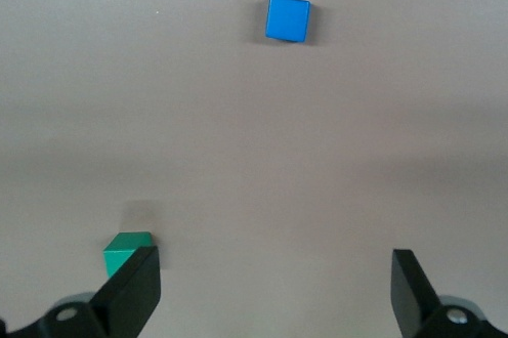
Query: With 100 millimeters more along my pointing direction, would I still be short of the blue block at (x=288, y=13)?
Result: Yes
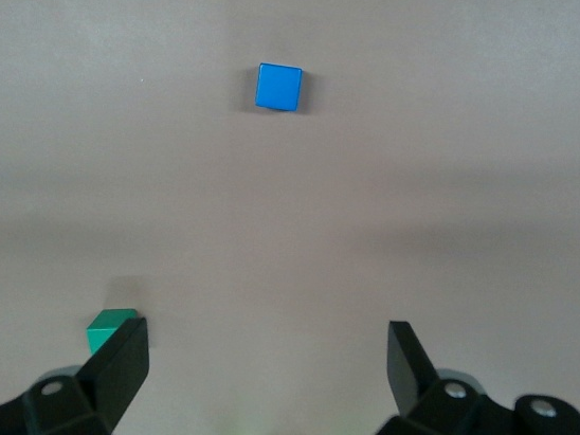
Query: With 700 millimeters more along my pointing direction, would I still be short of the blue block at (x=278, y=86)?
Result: No
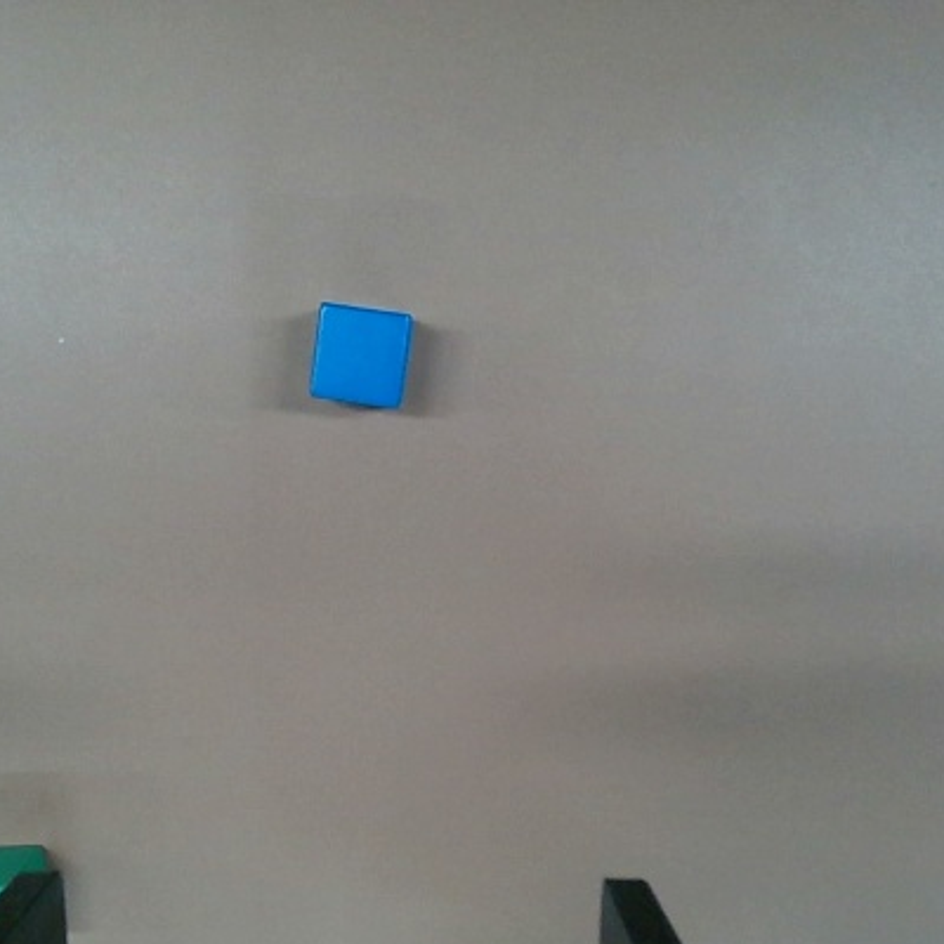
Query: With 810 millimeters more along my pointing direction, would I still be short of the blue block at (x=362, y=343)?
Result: No
